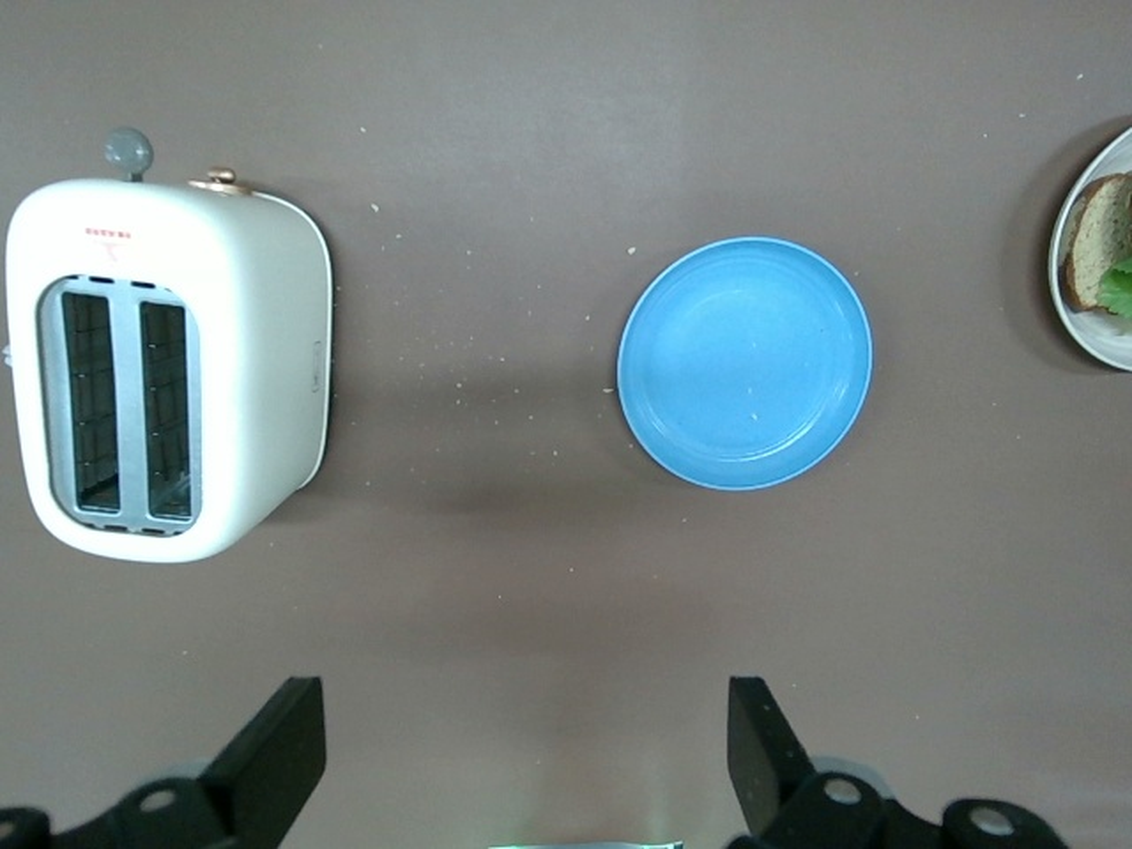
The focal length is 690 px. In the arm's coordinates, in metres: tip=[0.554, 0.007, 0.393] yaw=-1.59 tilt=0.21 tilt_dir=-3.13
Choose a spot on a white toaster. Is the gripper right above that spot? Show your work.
White toaster: pixel (170, 305)
Where the gripper would land: (554, 362)
Error right in the picture ~ -0.207 m
Error up in the picture ~ 0.069 m
Picture right, in the arm's axes = (cos(yaw), sin(yaw)) = (cos(-1.59), sin(-1.59)) = (-0.019, -1.000)
Picture up, in the arm's axes = (-sin(yaw), cos(yaw)) = (1.000, -0.019)
Move = error right * picture right + error up * picture up = -0.207 * (-0.019, -1.000) + 0.069 * (1.000, -0.019) = (0.073, 0.206) m
Target = tip + move = (0.554, 0.007) + (0.073, 0.206) = (0.627, 0.213) m
Length of the move = sqrt(0.073**2 + 0.206**2) = 0.219 m
Lined up (within 0.02 m)? 0.219 >= 0.02, so no
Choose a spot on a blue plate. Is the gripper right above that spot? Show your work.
Blue plate: pixel (745, 363)
Where the gripper would land: (554, 362)
Error right in the picture ~ 0.152 m
Error up in the picture ~ -0.004 m
Picture right, in the arm's axes = (cos(yaw), sin(yaw)) = (cos(-1.59), sin(-1.59)) = (-0.019, -1.000)
Picture up, in the arm's axes = (-sin(yaw), cos(yaw)) = (1.000, -0.019)
Move = error right * picture right + error up * picture up = 0.152 * (-0.019, -1.000) + (-0.004) * (1.000, -0.019) = (-0.007, -0.152) m
Target = tip + move = (0.554, 0.007) + (-0.007, -0.152) = (0.547, -0.145) m
Length of the move = sqrt((-0.007)**2 + (-0.152)**2) = 0.152 m
Lined up (within 0.02 m)? 0.152 >= 0.02, so no
